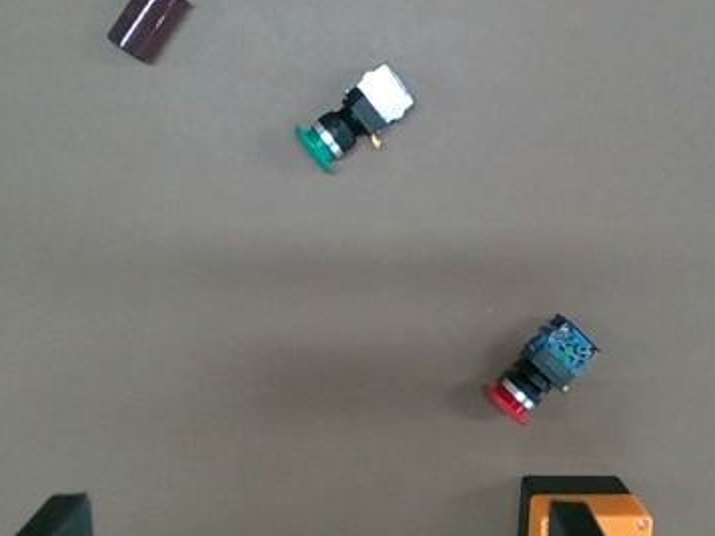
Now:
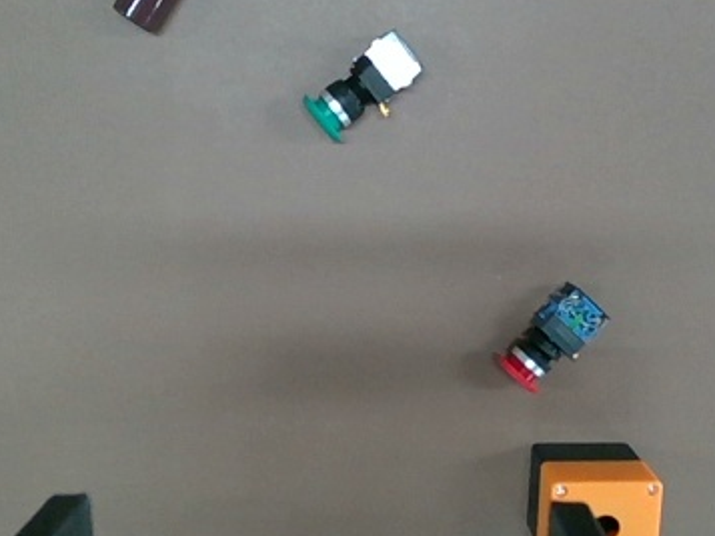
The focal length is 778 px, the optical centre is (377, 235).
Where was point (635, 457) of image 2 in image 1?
[625, 490]
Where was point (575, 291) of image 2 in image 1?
[566, 323]
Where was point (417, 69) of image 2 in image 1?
[409, 101]
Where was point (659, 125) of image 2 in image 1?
[650, 158]
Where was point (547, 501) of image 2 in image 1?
[538, 529]
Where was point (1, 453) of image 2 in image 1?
out of view
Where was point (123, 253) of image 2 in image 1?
[113, 281]
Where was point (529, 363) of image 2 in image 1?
[519, 395]
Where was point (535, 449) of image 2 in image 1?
[525, 481]
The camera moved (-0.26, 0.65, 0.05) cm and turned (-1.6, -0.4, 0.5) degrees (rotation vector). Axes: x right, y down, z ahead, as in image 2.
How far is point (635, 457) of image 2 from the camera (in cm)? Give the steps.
In image 1: (625, 490)
Lens distortion: small
Corrected for the turn = (625, 490) rotated by (1.6, 0.4, -0.5) degrees = (631, 465)
Disparity in y = 465 − 457 = 8 px, too small to triangulate
Depth ≈ 57.6 cm
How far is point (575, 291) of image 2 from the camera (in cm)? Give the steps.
In image 1: (566, 323)
Lens distortion: small
Corrected for the turn = (566, 323) rotated by (1.6, 0.4, -0.5) degrees = (572, 300)
Disparity in y = 300 − 291 = 9 px, too small to triangulate
Depth ≈ 54.6 cm
